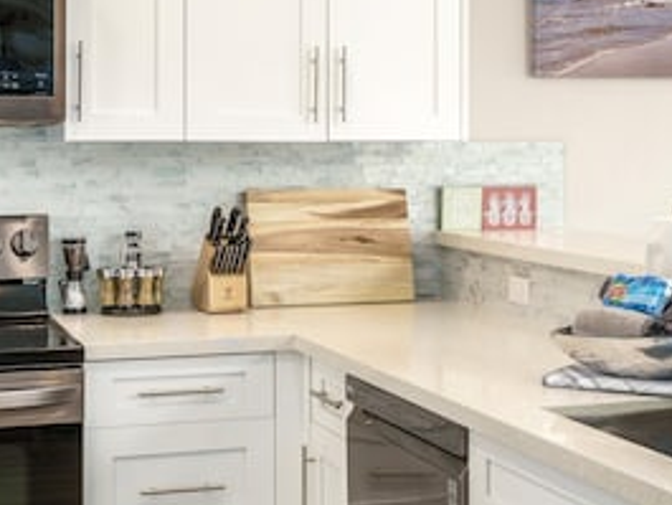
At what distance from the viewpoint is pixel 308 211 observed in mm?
3862

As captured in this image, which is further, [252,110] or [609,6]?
[609,6]

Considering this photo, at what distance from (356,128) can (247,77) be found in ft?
0.96

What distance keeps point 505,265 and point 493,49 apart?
0.77 meters

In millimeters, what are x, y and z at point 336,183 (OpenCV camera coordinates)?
(0, -177, 3958)

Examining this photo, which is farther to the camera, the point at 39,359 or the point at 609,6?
the point at 609,6

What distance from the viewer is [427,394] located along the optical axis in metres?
2.54

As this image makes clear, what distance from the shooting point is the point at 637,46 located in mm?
4290

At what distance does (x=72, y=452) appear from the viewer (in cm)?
312

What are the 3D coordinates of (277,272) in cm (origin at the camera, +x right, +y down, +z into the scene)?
(-14, 5, 379)

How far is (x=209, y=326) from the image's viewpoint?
11.3 ft

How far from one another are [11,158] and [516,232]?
4.38 feet

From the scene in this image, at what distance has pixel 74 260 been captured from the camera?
3659 millimetres

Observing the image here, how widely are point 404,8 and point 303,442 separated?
1073 millimetres

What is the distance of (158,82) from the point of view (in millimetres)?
3462

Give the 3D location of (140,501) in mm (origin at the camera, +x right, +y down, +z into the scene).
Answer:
(-411, 524, 3237)

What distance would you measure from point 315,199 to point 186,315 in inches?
18.7

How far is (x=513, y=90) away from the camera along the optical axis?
419 cm

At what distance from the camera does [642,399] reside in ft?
7.97

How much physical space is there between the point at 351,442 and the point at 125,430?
53cm

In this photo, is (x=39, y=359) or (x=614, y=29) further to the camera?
(x=614, y=29)
